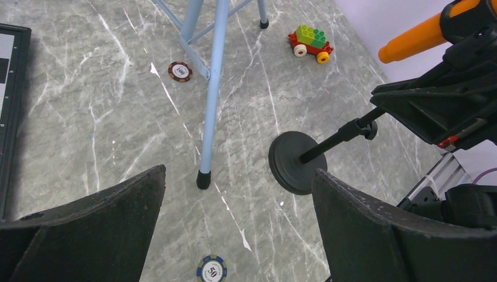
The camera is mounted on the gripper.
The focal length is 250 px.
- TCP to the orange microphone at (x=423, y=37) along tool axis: 7.6 in.
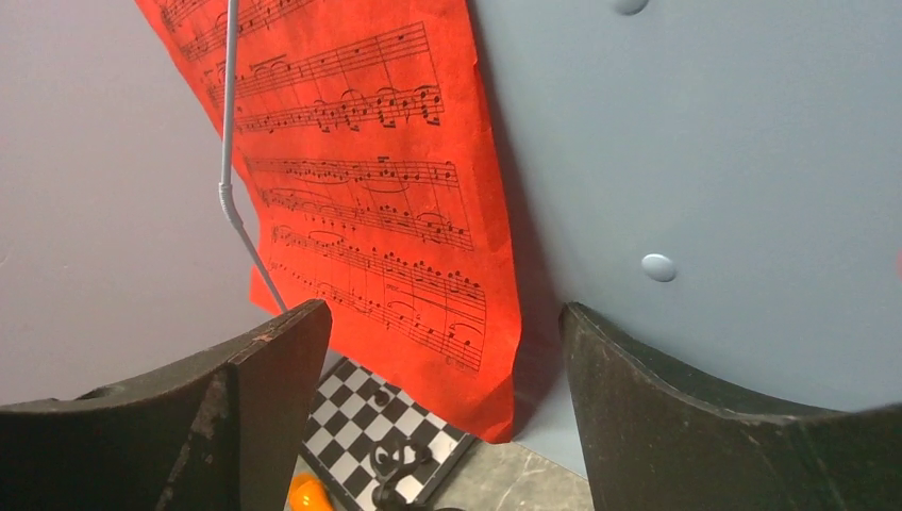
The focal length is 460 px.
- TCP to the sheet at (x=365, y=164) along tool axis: 1.8 in.
